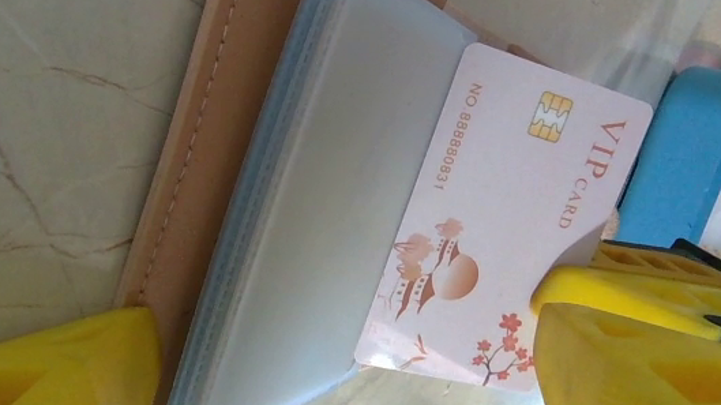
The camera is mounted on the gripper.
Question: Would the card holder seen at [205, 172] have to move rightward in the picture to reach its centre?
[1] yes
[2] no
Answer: 1

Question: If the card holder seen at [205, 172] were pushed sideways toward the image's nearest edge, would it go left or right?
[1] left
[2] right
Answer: 1

